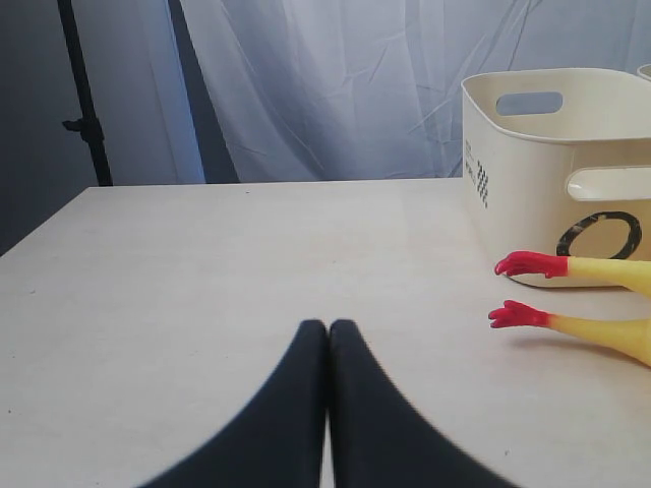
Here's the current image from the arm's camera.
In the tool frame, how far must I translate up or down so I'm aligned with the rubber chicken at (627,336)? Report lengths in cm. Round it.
13 cm down.
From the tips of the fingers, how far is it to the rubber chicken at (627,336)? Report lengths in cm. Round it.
31 cm.
